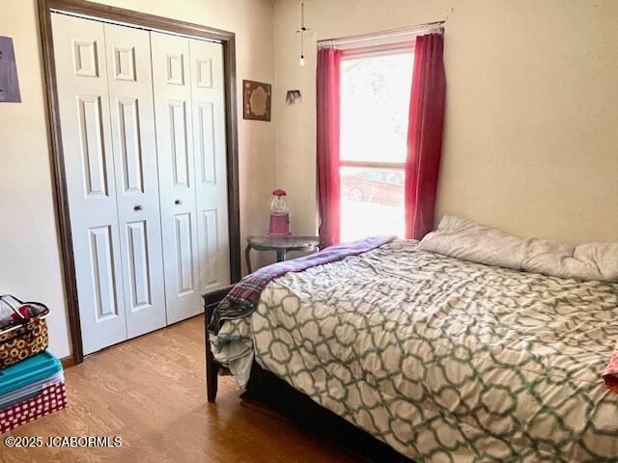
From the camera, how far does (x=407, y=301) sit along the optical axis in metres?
1.96

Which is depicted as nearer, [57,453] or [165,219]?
[57,453]

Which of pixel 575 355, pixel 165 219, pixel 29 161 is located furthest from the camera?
pixel 165 219

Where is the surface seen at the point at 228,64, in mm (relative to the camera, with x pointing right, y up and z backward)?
(-607, 1262, -3410)

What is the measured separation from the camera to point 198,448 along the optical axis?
2033 mm

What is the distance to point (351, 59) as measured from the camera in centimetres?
333

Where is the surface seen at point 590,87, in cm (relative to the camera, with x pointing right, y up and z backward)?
(149, 76, -240)

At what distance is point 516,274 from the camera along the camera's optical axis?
7.92ft

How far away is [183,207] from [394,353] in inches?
82.9

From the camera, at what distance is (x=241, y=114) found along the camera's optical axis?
358 cm

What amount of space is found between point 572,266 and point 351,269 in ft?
3.72

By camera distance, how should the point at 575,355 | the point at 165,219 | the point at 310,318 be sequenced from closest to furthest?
the point at 575,355 < the point at 310,318 < the point at 165,219

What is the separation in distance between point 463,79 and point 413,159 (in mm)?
571

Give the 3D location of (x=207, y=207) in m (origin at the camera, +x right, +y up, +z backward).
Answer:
(-0.78, 0.18, -3.46)

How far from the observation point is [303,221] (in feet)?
12.5

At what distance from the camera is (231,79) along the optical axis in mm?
3432

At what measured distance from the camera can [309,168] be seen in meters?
3.69

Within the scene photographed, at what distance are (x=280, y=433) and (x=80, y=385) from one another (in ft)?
4.00

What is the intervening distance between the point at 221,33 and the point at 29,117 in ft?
4.89

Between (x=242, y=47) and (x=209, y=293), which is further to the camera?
(x=242, y=47)

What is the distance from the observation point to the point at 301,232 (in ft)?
12.6

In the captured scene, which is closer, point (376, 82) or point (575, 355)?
point (575, 355)

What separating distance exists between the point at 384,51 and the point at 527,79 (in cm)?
99
